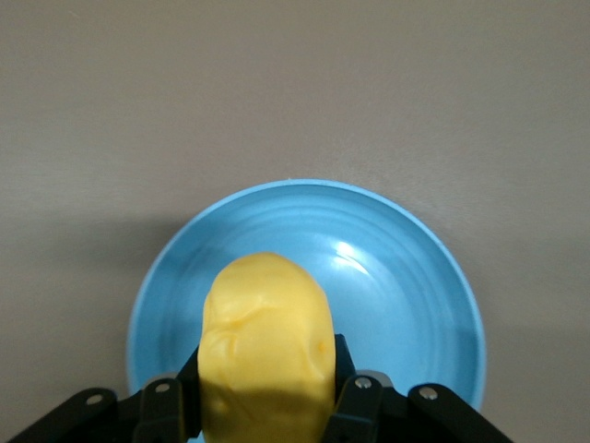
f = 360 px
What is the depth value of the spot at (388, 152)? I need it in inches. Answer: 8.7in
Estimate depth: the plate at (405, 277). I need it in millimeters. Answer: 211mm
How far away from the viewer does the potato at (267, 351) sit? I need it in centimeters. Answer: 11.4cm
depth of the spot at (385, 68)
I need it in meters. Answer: 0.222m
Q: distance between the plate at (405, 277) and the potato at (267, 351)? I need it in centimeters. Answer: 12.1cm
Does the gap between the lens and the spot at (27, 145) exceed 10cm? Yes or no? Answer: yes
